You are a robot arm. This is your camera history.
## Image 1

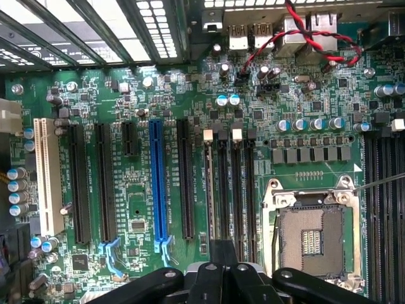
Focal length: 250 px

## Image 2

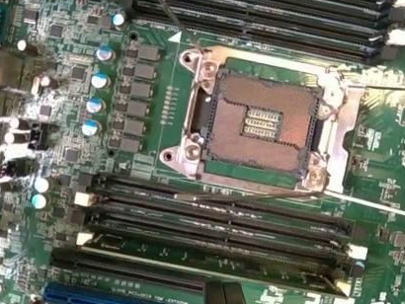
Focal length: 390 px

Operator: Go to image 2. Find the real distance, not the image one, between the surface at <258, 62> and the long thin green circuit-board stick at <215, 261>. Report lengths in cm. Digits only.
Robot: 11.1
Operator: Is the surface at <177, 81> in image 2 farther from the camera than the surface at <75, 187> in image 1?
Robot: yes
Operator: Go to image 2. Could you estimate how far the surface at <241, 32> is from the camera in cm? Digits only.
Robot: 21.3
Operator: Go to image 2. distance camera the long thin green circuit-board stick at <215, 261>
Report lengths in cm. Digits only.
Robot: 20.5
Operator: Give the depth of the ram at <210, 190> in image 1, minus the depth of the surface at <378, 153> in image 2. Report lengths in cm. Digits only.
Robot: -3.0
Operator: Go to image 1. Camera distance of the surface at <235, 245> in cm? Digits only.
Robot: 19.3
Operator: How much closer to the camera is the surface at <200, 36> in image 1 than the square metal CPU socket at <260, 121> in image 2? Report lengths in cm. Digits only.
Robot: 3.6
